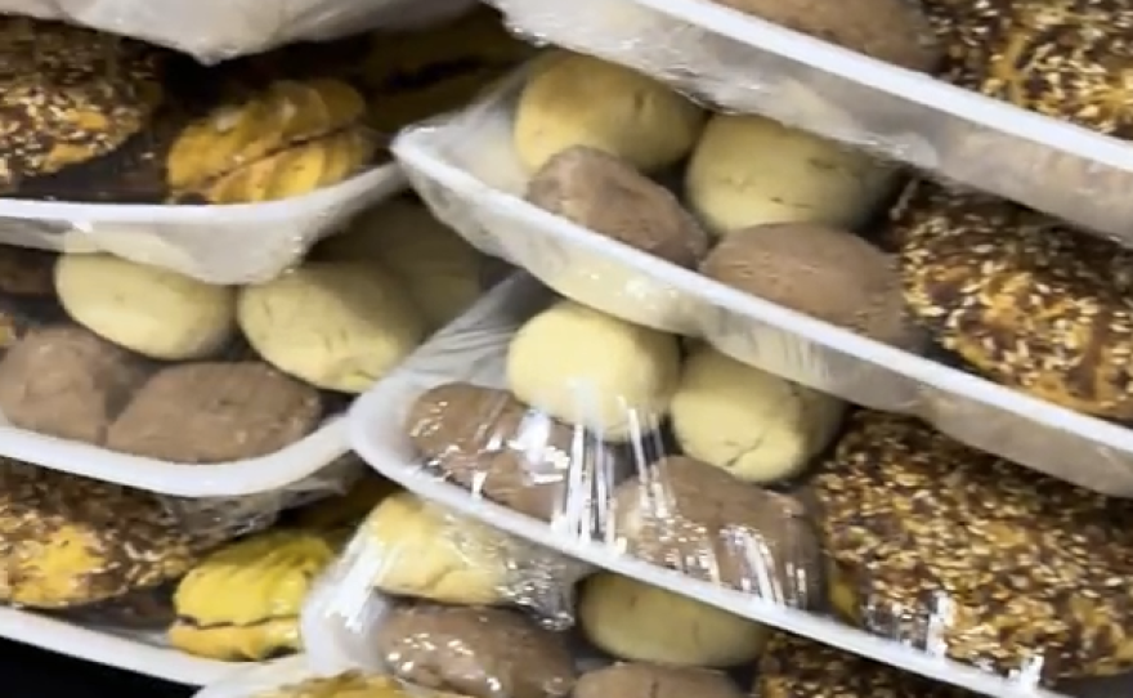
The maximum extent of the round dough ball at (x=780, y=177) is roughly 47mm.
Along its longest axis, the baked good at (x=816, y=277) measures 49mm.
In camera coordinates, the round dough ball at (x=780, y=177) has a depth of 590mm.
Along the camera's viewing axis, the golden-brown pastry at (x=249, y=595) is 675mm out.
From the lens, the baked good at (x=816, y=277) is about 569mm away.
